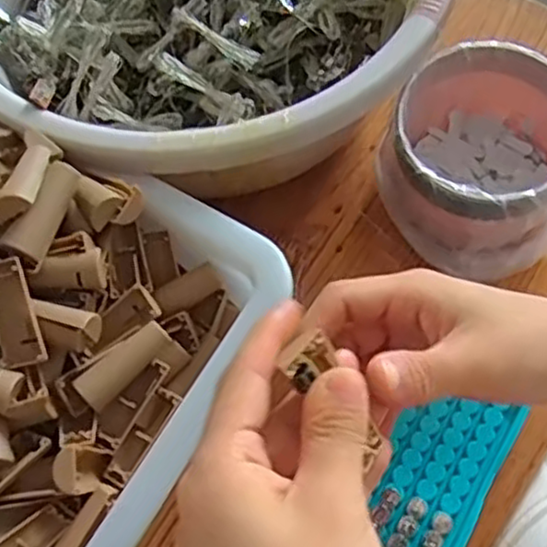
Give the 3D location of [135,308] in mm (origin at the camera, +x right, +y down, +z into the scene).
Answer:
(-72, 18, 378)

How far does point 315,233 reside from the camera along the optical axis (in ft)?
1.649

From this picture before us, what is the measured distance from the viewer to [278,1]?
468 mm

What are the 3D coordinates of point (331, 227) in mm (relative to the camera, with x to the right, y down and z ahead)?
(41, -32, 506)

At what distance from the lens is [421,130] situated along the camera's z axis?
52.0cm

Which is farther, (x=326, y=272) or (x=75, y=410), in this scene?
(x=326, y=272)

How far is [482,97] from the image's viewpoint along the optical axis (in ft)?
1.611

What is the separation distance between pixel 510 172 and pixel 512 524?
23.1 centimetres

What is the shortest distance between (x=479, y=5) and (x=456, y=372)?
0.400 m

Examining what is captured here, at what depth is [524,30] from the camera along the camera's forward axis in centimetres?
55.0

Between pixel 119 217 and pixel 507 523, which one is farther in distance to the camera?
pixel 507 523

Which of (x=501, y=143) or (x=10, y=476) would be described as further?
(x=501, y=143)

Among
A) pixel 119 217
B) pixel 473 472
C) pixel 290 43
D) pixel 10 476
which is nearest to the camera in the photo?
pixel 10 476

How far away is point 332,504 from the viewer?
203 millimetres

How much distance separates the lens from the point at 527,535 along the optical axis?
0.417 metres

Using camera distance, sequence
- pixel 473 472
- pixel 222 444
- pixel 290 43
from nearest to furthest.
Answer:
pixel 222 444 < pixel 473 472 < pixel 290 43

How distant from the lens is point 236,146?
38.1 centimetres

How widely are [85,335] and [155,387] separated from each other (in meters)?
0.045

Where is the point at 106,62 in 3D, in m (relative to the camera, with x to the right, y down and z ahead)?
(-0.104, -0.132, 0.451)

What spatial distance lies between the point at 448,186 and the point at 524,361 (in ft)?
0.553

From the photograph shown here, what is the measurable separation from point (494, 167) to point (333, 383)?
1.046 feet

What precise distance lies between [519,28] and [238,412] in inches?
17.79

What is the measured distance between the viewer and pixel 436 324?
286 mm
